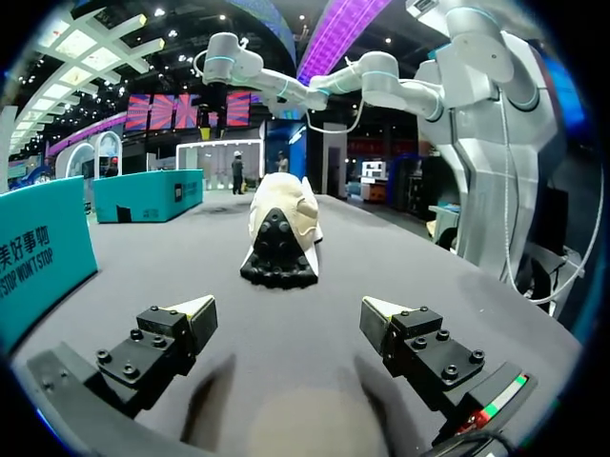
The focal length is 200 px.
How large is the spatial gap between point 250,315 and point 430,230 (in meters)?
2.173

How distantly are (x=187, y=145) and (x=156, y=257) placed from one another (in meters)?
6.003

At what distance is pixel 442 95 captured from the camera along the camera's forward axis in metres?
0.435

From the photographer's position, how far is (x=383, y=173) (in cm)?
564.4

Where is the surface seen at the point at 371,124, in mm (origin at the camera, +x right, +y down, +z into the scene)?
(2335, -3339, 5581)

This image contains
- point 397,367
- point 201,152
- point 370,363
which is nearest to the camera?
point 397,367

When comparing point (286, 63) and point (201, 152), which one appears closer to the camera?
point (286, 63)

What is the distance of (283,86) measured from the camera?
67.6 centimetres

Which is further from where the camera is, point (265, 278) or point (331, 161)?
point (331, 161)

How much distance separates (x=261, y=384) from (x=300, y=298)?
10.7cm

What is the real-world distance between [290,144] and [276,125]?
0.770 meters

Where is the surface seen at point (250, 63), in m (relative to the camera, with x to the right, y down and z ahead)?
(-0.162, -0.551, 0.493)

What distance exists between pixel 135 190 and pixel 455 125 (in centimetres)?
94.7

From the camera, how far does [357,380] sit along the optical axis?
100 mm

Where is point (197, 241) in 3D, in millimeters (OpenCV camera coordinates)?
(-188, 25, 343)

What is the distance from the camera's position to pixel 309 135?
601.7 cm

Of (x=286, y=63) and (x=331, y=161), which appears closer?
(x=286, y=63)

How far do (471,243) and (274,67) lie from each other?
220.96 inches

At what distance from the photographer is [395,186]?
5155 millimetres

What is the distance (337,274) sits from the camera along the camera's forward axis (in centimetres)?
24.7

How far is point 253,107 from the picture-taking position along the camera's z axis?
5.300 m

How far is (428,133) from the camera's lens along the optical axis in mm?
586

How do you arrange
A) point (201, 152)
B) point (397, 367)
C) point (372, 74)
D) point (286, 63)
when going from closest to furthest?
point (397, 367) < point (372, 74) < point (286, 63) < point (201, 152)
